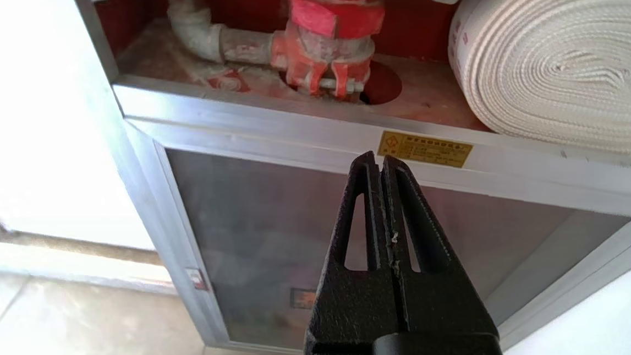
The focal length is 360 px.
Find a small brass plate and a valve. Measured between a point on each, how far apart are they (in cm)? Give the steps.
Small brass plate: at (424, 148), depth ≈ 37.0 cm
Valve: at (330, 26), depth ≈ 32.9 cm
Offset across the image ≈ 14.6 cm
Depth offset = 37.0 - 32.9 = 4.1 cm
Total distance = √(offset across the image² + depth offset²) = √(14.6² + 4.1²) = 15.2 cm
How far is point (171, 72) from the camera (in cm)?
39.5
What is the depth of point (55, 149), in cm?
71.1
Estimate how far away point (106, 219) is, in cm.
89.0
